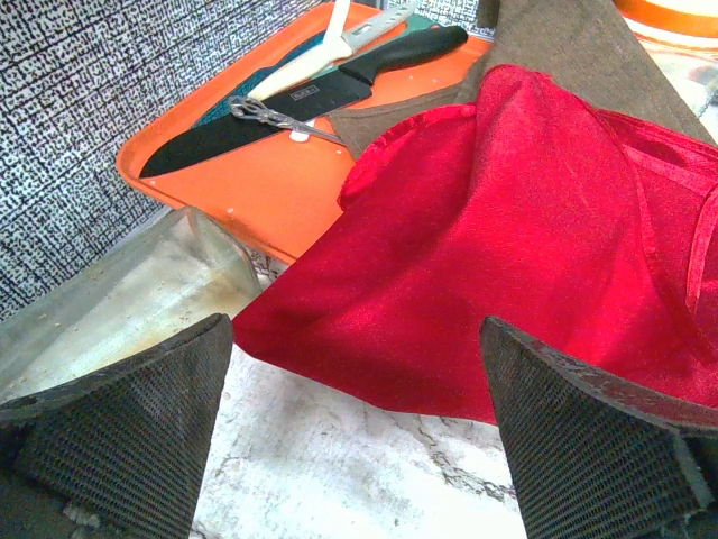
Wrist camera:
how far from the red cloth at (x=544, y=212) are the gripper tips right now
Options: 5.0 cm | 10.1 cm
10.1 cm
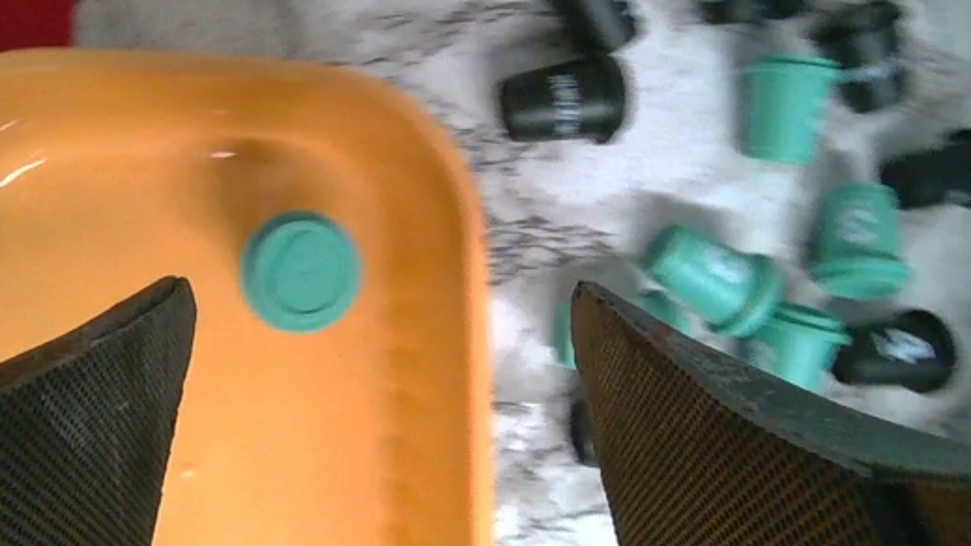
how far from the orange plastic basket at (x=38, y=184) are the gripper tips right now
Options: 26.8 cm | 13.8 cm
13.8 cm
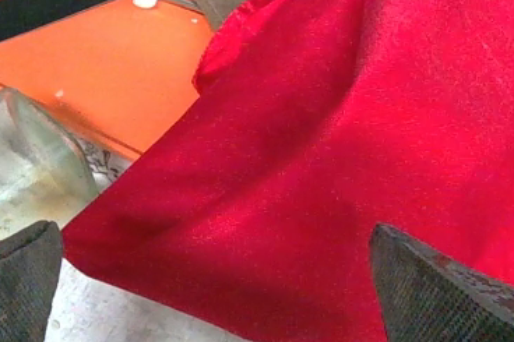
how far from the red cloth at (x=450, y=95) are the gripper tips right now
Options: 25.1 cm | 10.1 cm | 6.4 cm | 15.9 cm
10.1 cm
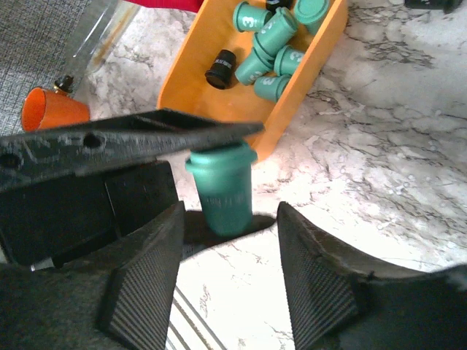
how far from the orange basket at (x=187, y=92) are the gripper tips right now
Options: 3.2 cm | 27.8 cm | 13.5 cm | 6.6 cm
27.8 cm
